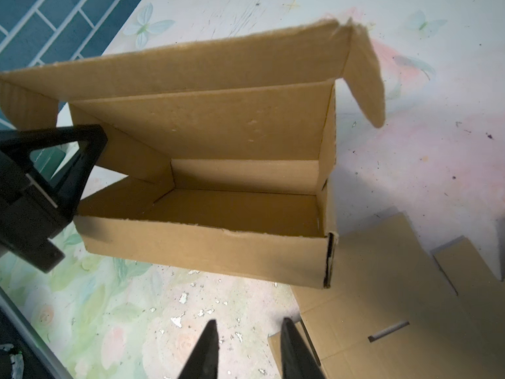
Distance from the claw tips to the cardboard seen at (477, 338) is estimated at 24 centimeters.
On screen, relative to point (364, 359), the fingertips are higher.
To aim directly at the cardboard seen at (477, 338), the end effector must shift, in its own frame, down.
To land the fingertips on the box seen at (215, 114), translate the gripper 2 centimeters to the left, 7 centimeters up and 10 centimeters forward.
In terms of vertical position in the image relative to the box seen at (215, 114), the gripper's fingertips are further down.
